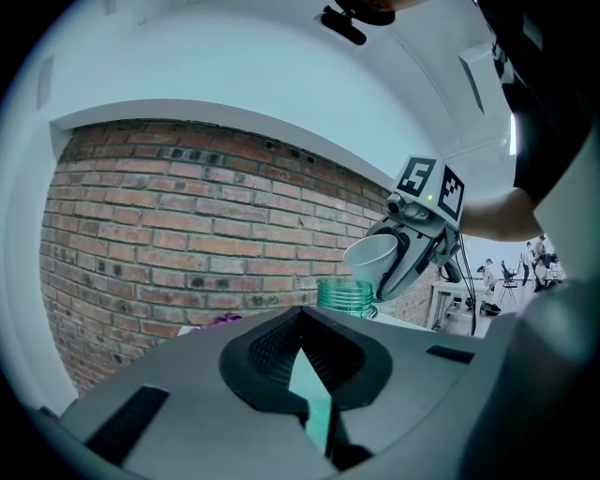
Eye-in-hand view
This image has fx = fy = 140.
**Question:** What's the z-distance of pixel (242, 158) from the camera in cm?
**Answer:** 45.1 cm

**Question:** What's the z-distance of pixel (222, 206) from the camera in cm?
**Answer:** 41.8 cm

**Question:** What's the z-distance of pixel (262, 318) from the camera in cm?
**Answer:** 8.2 cm

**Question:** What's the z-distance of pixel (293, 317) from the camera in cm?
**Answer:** 9.2 cm

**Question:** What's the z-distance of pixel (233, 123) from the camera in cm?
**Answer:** 37.1 cm

